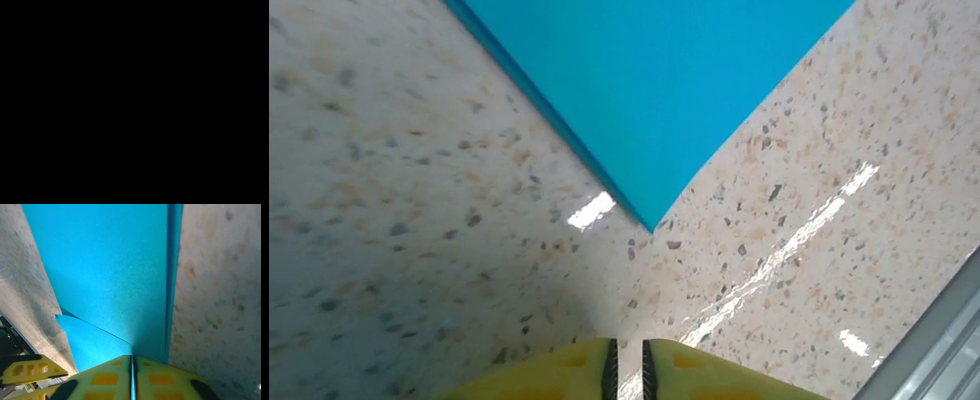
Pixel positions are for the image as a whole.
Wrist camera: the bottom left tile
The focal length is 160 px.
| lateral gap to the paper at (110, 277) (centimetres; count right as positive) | -1.1 |
